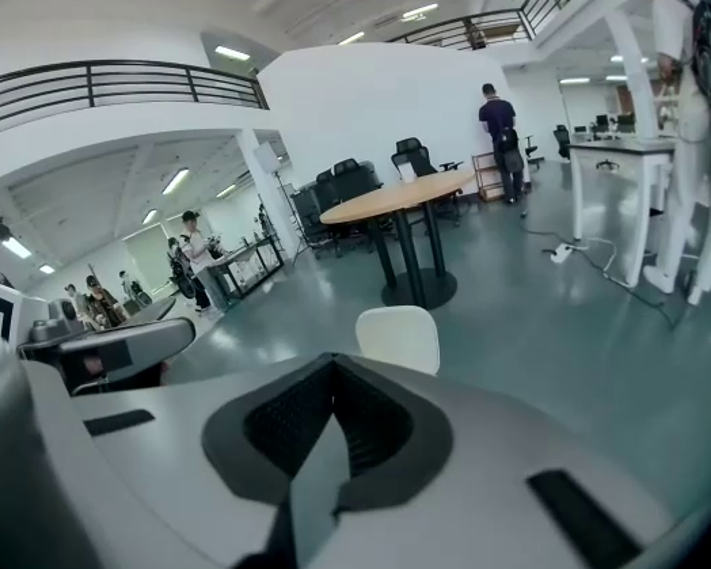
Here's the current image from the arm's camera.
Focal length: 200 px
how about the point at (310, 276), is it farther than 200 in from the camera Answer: no
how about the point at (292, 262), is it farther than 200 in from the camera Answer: no
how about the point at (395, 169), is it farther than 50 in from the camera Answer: yes
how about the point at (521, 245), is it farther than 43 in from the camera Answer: yes
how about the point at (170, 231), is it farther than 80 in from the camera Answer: yes
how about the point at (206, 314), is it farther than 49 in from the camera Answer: yes
